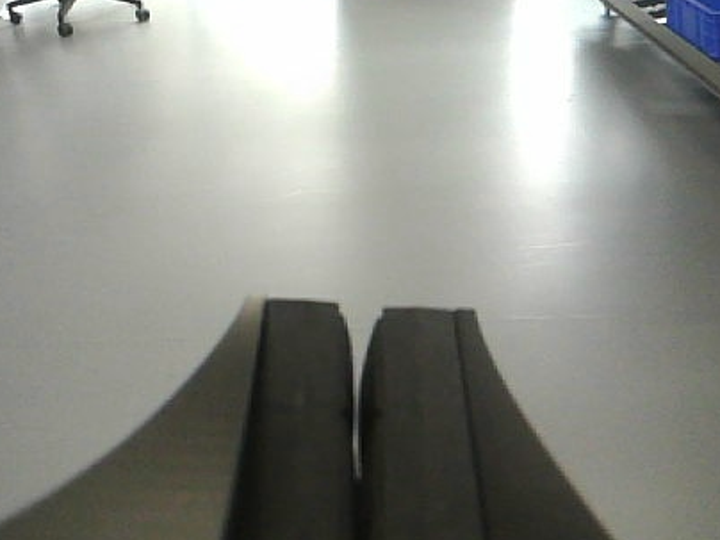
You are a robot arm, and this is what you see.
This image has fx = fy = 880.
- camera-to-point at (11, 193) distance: 2.34 metres
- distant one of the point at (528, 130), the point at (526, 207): The point at (528, 130)
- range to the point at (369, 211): 2.22 metres
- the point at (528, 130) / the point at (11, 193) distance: 1.49 metres
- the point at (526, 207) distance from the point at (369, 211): 0.39 metres
